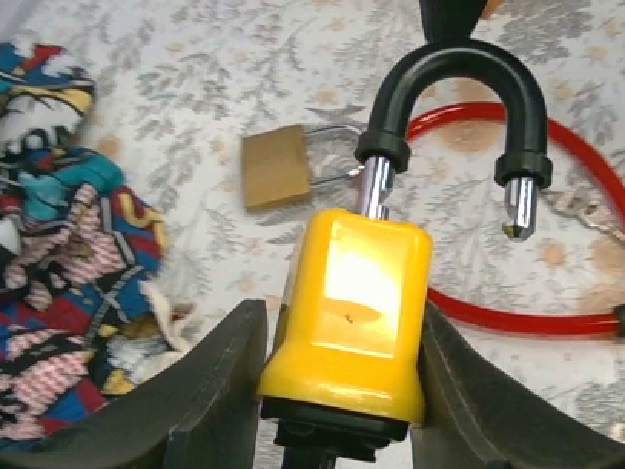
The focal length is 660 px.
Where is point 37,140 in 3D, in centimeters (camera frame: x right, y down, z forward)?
(-21.0, -7.2, 51.5)

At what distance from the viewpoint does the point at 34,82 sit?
1.978 feet

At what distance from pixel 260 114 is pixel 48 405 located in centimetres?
27.5

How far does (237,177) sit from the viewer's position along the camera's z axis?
0.519 metres

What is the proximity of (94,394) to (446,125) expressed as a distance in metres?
0.308

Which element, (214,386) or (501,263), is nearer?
(214,386)

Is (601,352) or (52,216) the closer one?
(601,352)

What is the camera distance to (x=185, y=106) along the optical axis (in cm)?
56.9

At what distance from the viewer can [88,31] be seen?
2.118ft

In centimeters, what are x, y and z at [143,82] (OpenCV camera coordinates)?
(-15.0, -13.5, 59.4)

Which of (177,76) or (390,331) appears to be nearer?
(390,331)

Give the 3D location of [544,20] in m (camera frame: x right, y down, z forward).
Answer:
(0.189, -0.174, 0.526)

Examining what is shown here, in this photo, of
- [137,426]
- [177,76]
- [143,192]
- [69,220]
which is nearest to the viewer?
[137,426]

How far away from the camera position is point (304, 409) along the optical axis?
4.08 inches

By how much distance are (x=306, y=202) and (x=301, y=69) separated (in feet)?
0.434

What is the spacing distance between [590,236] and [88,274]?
340 millimetres

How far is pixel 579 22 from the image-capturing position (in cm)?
51.7

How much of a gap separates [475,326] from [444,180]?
114 mm

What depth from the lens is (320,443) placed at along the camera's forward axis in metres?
0.109

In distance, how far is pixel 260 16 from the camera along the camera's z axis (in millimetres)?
603

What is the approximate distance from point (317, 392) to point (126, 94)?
1.767 ft

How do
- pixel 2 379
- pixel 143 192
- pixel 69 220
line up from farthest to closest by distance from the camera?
pixel 143 192, pixel 69 220, pixel 2 379

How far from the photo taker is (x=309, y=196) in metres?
0.484
